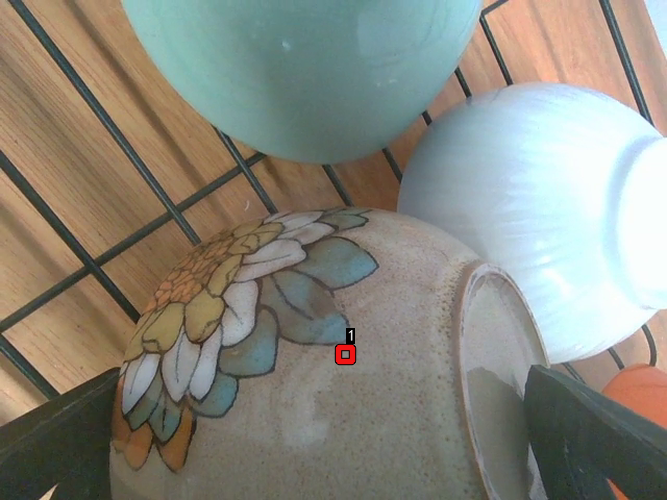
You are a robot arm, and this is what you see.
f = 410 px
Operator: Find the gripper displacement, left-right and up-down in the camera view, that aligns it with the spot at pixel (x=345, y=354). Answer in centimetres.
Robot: right 0.2 cm; up 2.6 cm
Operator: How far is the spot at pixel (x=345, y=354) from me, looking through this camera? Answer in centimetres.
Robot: ~6.8 cm
